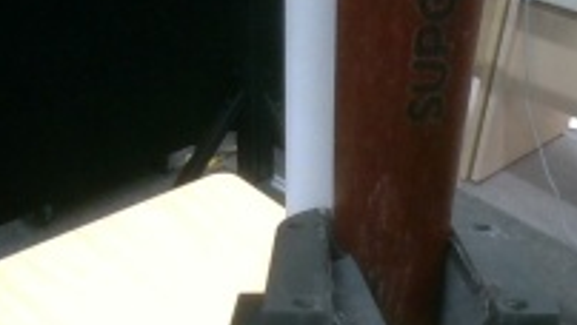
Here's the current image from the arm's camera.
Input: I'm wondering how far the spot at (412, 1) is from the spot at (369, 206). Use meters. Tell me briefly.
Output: Somewhere around 0.03 metres.
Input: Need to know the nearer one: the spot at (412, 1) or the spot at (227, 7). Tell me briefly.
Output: Going with the spot at (412, 1).
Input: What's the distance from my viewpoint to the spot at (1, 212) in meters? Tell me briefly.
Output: Roughly 1.25 metres from the viewpoint.
